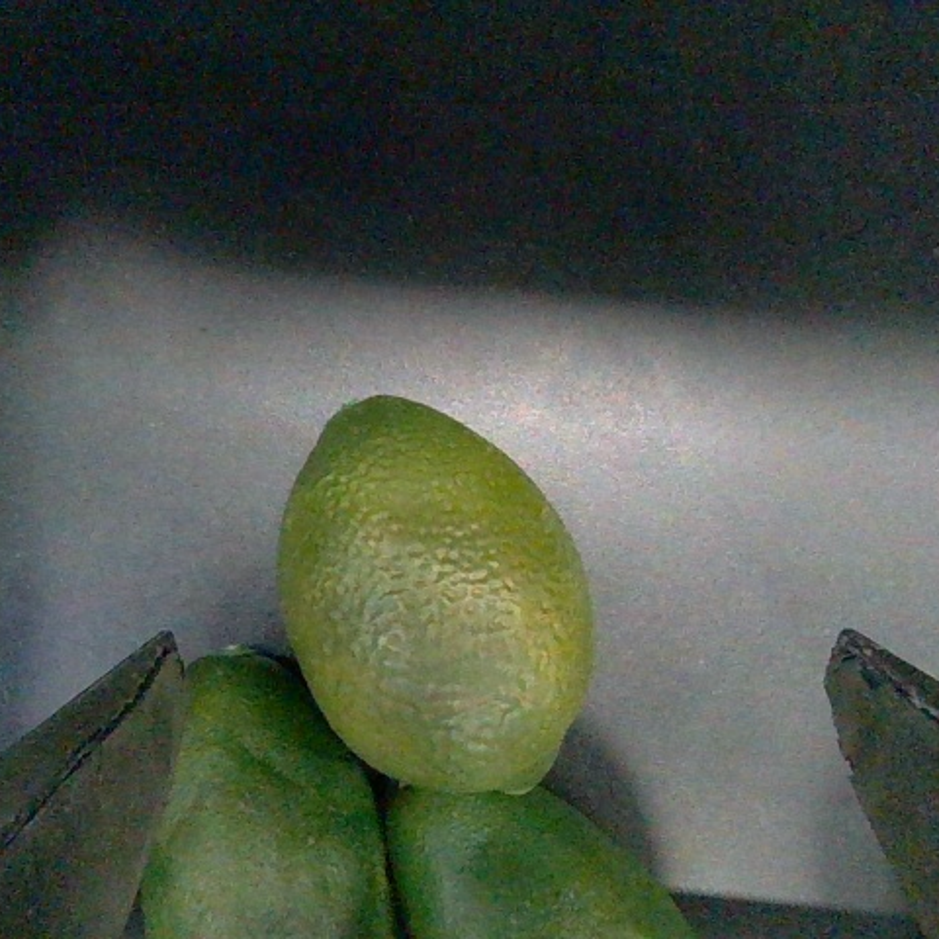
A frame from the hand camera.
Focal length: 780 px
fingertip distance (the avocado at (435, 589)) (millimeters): 40
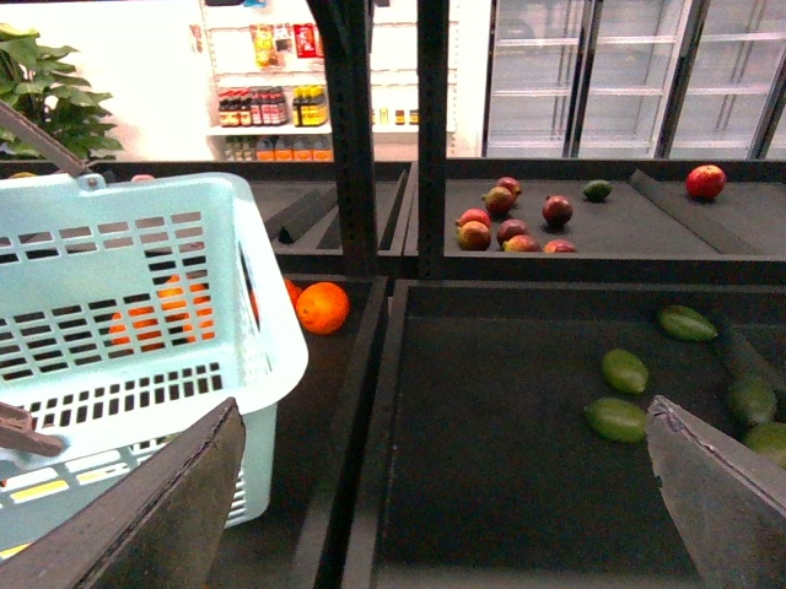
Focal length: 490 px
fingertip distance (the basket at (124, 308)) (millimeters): 449
